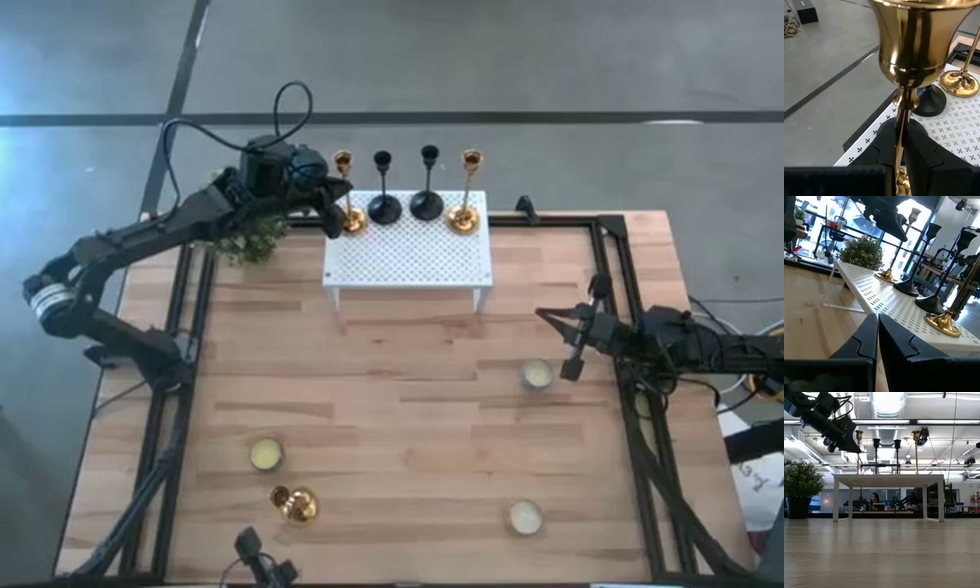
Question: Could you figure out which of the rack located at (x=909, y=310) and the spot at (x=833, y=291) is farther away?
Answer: I'd go with the spot at (x=833, y=291).

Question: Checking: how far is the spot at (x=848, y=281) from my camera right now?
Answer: I'd say 0.35 m.

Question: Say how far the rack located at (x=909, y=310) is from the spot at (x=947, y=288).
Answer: They're about 2.49 m apart.

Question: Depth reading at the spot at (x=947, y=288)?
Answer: Around 2.67 m.

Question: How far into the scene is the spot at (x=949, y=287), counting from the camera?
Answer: It's about 2.65 m away.

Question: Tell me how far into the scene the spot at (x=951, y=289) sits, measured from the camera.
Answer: Approximately 2.65 m.

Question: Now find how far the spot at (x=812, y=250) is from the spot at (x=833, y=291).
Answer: Best guess: 3.02 m.

